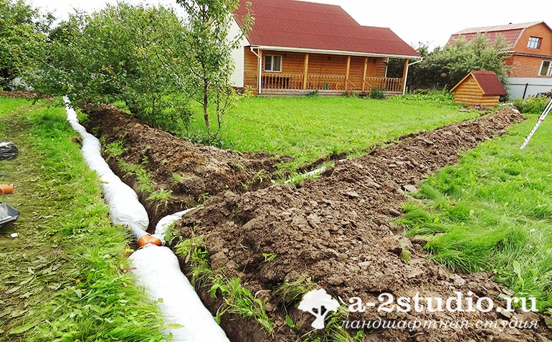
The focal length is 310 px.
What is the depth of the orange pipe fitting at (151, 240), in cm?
282.4
